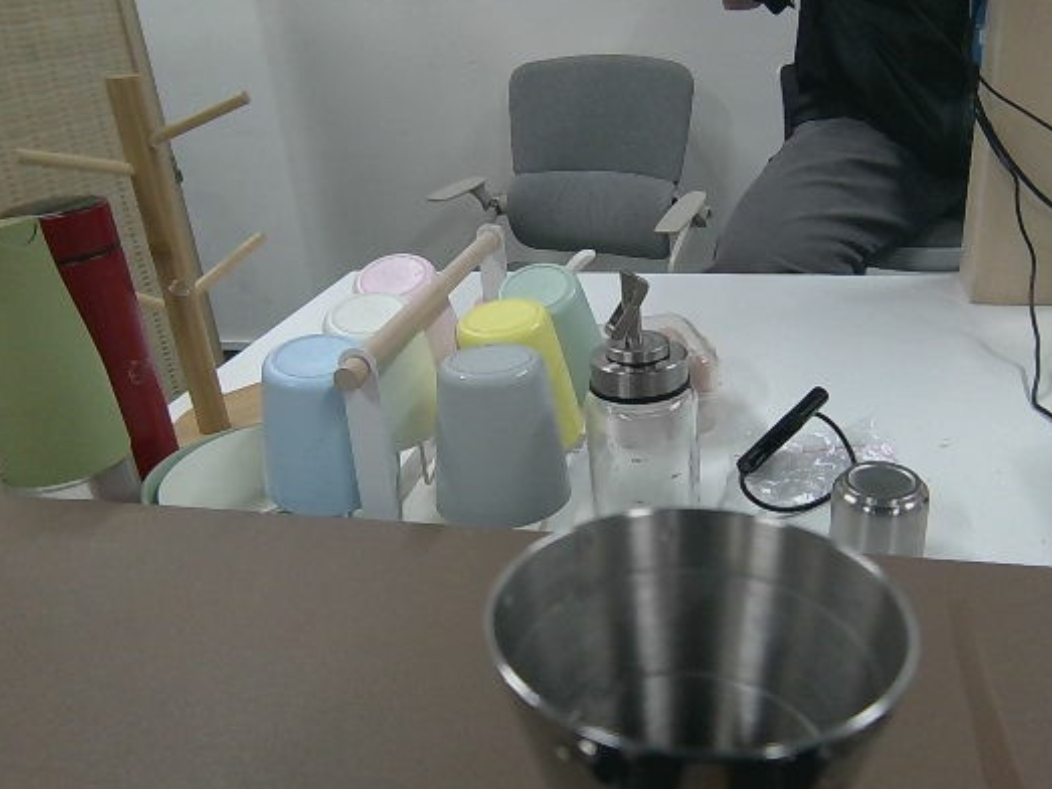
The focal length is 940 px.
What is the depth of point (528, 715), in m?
0.175
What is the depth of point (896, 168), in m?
1.192
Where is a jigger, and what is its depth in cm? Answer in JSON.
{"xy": [707, 665], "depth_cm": 21.4}
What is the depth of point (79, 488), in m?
0.570
